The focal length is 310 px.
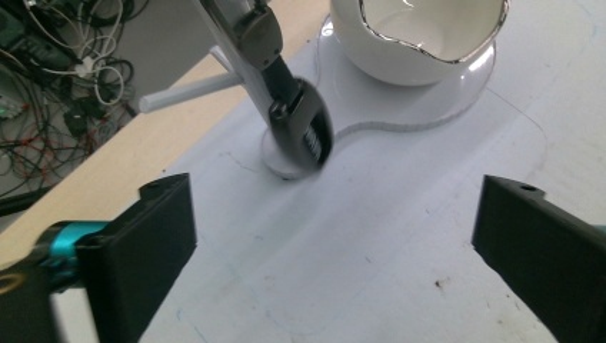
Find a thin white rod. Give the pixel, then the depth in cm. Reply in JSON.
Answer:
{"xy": [186, 89], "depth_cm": 14.6}

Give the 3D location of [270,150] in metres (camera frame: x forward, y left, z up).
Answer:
(0.281, 0.028, 0.018)

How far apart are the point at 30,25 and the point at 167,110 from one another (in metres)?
1.19

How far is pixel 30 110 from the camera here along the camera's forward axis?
1.14 meters

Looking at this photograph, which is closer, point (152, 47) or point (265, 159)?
point (265, 159)

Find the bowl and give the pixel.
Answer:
(420, 43)

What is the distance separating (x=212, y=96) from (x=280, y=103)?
0.17 meters

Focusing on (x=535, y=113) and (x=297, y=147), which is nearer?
(x=297, y=147)

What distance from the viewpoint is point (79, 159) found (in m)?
1.05

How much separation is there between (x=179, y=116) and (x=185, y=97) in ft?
0.69

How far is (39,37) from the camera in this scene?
3.674 ft

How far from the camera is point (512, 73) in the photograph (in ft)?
0.95

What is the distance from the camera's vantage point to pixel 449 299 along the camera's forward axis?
0.24 meters

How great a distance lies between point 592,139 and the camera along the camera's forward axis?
0.26 metres

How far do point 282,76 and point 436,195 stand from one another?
169 millimetres

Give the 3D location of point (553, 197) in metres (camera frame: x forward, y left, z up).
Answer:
(0.252, -0.207, -0.022)

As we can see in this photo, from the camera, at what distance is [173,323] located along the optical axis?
0.26 meters

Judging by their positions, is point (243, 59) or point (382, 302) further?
point (382, 302)

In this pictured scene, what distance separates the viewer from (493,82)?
28.9cm
